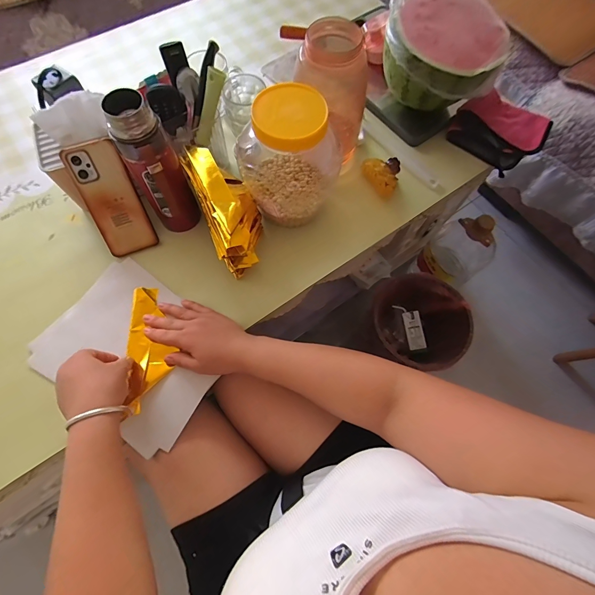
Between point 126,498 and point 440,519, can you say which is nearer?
point 440,519

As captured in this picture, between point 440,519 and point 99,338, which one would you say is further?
point 99,338

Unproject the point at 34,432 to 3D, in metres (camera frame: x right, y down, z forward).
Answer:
(-0.390, 0.200, 0.478)

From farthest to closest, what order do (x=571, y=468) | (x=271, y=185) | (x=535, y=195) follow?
(x=535, y=195) → (x=271, y=185) → (x=571, y=468)

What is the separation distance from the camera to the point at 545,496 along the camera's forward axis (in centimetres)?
21.2

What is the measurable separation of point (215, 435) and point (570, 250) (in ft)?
3.826

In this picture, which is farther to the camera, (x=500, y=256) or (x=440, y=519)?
(x=500, y=256)

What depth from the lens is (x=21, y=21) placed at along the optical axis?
92.9 centimetres

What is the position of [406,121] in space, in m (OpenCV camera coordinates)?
(0.215, -0.347, 0.636)

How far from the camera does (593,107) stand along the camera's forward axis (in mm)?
739

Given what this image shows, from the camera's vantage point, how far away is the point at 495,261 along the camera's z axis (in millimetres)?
1138

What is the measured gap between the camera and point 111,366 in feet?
1.282

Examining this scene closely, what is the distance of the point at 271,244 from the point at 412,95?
36.3 centimetres

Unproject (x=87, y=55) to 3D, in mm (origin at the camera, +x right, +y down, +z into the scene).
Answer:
(-461, -531, 709)

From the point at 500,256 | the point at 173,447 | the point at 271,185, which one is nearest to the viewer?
the point at 173,447

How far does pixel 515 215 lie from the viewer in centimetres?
114.8

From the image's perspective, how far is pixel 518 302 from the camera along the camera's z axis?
109.9 centimetres

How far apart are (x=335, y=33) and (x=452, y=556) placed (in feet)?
1.878

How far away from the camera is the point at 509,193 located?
3.470 feet

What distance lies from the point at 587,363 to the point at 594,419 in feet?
0.700

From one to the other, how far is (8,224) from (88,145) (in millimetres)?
233

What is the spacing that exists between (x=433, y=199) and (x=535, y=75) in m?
0.617

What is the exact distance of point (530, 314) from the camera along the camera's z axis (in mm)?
1082
